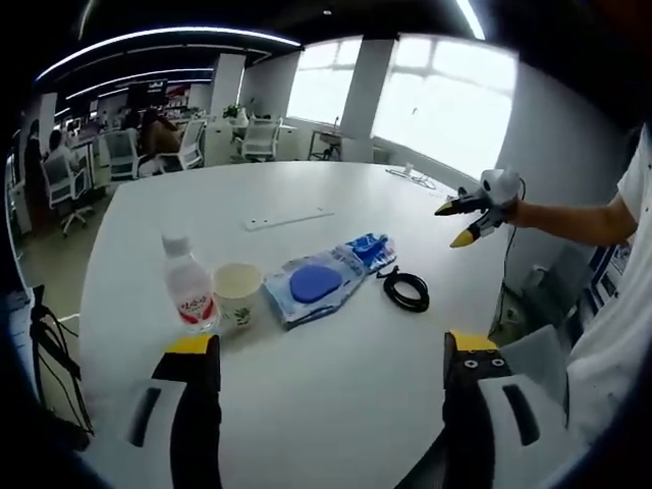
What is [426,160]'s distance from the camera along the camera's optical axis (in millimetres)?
2289

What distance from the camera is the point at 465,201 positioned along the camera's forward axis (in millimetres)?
388

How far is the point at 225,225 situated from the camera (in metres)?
0.498

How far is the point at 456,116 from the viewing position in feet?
6.102

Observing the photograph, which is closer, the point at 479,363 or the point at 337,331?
the point at 479,363

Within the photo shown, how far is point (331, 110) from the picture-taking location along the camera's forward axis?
3146mm

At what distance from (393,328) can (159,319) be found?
0.402m

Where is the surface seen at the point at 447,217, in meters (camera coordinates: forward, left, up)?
(0.955, -0.578, 0.124)

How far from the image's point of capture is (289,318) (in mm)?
309

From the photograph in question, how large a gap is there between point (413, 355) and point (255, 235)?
424 mm

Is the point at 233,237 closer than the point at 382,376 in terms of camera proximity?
No

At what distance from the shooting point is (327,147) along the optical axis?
3085 mm

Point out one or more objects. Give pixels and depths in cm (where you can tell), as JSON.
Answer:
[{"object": "water bottle", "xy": [186, 283]}, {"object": "paper cup", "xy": [236, 293]}, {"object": "coiled black cable", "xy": [406, 290]}, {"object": "blue disc", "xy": [311, 285], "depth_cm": 38.5}, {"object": "white power strip", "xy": [287, 216], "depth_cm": 60.3}, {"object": "tripod", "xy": [46, 345]}]

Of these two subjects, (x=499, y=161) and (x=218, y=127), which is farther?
(x=218, y=127)

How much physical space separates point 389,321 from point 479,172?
7.738 ft

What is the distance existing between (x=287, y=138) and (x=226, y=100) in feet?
9.616

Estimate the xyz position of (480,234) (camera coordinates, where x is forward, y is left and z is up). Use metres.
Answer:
(0.348, -0.291, 0.015)

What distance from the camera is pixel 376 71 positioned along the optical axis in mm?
2297
